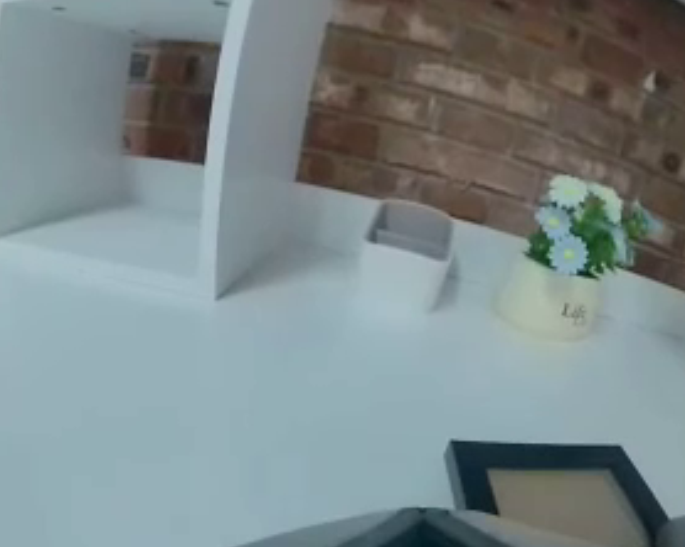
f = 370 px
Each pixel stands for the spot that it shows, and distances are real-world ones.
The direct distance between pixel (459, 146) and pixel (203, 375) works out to 472 mm.
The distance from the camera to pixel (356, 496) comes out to 155 mm.
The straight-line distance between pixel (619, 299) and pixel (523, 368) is 332 mm.
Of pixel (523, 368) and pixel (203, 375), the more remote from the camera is pixel (523, 368).
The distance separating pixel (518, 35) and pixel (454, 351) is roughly 473 mm.
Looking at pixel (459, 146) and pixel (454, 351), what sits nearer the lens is pixel (454, 351).
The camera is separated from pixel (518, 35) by 465 mm.
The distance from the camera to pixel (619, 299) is 477 mm.
